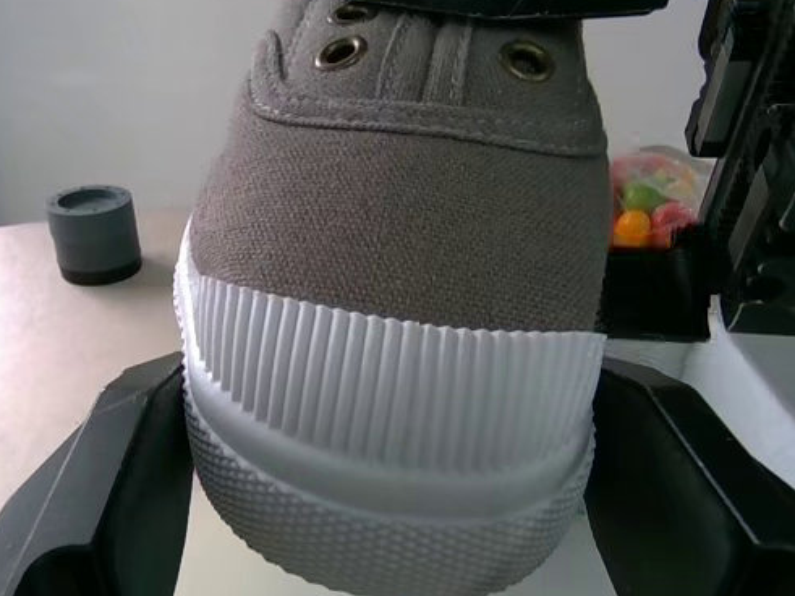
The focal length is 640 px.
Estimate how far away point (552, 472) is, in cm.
7.4
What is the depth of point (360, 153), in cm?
7.3
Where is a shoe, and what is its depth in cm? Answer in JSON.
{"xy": [387, 282], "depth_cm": 6.8}
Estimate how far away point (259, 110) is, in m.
0.08
